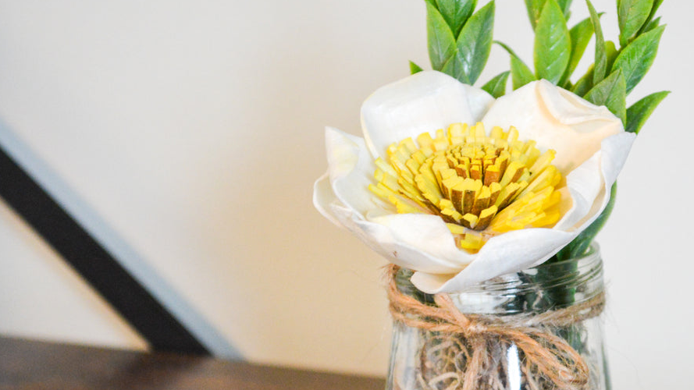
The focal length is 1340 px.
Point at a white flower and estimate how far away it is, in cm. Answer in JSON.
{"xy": [430, 232], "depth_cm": 38.5}
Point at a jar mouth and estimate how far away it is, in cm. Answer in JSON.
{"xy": [524, 288], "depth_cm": 41.7}
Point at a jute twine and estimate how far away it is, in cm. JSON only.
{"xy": [510, 332], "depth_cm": 40.9}
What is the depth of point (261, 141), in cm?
62.4
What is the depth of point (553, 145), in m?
0.41
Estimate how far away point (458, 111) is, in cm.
42.2
